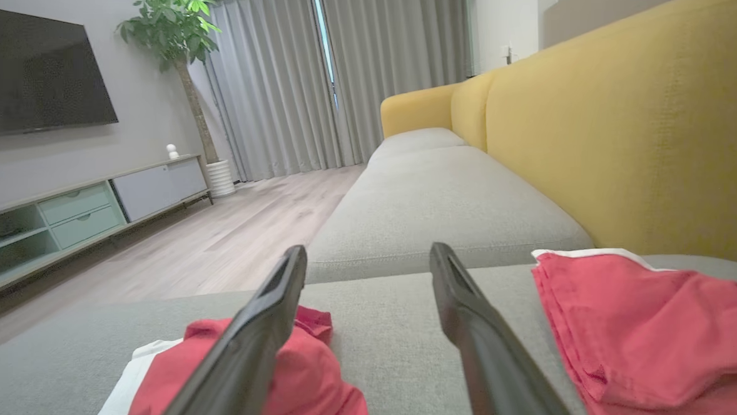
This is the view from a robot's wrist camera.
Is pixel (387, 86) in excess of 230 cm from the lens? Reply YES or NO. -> YES
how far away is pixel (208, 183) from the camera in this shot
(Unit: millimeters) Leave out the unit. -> 2950
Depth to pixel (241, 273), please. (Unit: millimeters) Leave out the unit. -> 1387
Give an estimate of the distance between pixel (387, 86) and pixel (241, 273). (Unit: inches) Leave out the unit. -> 108.6
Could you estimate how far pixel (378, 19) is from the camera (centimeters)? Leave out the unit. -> 329.5
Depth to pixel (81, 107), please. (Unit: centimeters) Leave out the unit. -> 213.3
